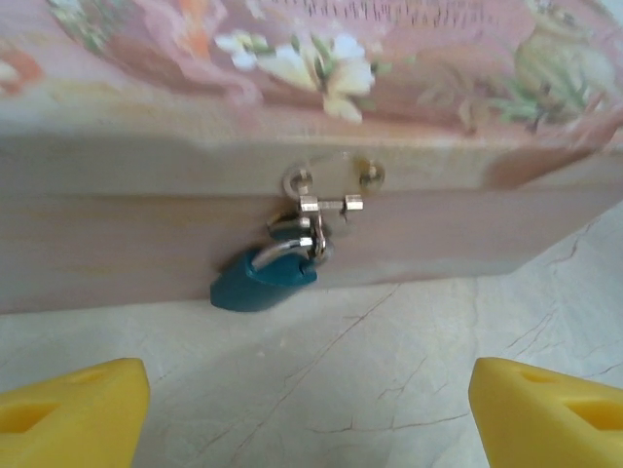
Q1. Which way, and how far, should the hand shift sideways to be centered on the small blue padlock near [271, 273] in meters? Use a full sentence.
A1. The lateral shift required before the jaws line up with the small blue padlock near [271, 273] is 0.01m left.

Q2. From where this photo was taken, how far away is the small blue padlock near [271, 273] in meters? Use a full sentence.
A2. Looking through the camera, the small blue padlock near [271, 273] is about 0.11m away.

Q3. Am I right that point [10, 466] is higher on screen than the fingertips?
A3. No.

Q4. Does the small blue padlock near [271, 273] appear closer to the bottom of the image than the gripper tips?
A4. No.

